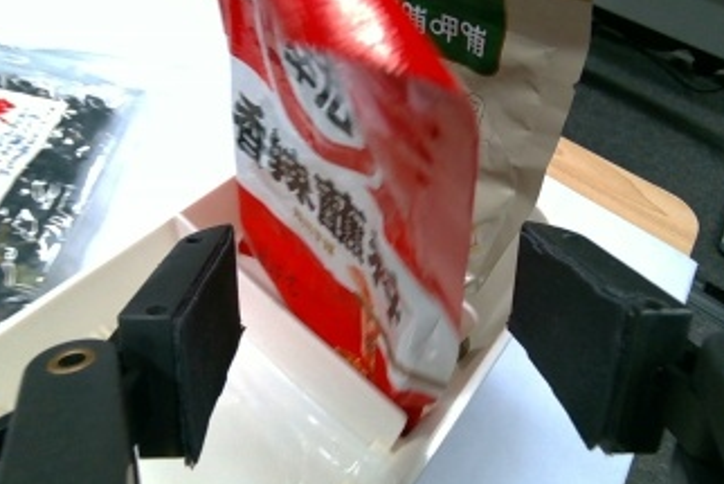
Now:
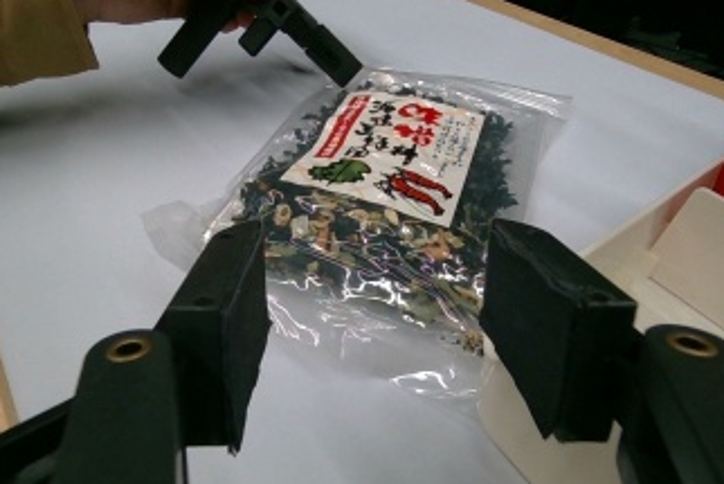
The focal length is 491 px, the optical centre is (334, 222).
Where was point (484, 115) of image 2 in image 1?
[73, 102]
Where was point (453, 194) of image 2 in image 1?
out of view
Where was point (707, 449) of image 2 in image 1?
on the gripper
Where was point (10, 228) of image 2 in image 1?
out of view
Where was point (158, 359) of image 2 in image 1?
on the gripper
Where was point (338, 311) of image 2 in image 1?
out of view
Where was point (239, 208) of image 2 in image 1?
out of view
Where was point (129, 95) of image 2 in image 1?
out of view
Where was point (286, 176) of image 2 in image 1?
out of view
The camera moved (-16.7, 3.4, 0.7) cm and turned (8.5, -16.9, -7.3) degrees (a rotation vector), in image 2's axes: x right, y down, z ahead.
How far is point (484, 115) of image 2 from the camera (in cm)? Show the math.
In image 1: (73, 102)
Lens distortion: small
With the camera's turn undone = (73, 102) rotated by (-8.5, 16.9, 7.3) degrees = (252, 165)
Parallax in x = 252 - 484 = -232 px
Pixels from centre = 252 - 334 = -82 px
Depth = (focal length · move right - pixels from centre · move ahead) / parallax = (491 · (-16.7) - (-82) · 0.7) / (-232) = (-8199.7 - (-57.4)) / (-232) = -8142.3 / (-232) = 35.1 cm
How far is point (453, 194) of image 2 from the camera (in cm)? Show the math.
In image 1: out of view, so can't triangulate
Estimated depth ≈ 27.8 cm
